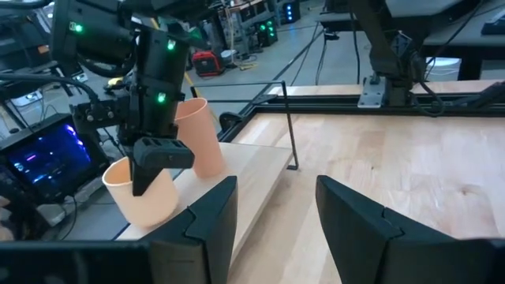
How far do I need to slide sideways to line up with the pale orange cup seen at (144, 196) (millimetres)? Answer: 156 millimetres left
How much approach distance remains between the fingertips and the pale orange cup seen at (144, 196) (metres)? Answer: 0.194 metres
